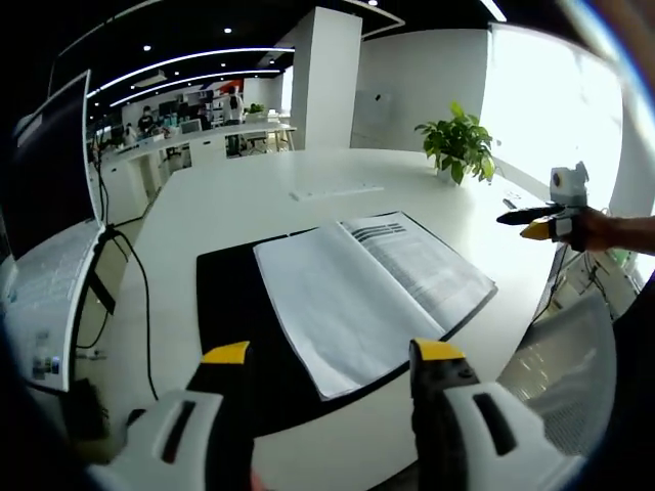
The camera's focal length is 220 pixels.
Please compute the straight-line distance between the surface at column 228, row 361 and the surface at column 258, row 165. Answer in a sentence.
It comes to 34.4 inches.
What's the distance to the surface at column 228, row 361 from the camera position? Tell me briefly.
Estimated at 3.2 inches.
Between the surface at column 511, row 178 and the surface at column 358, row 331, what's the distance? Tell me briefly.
96.4 inches
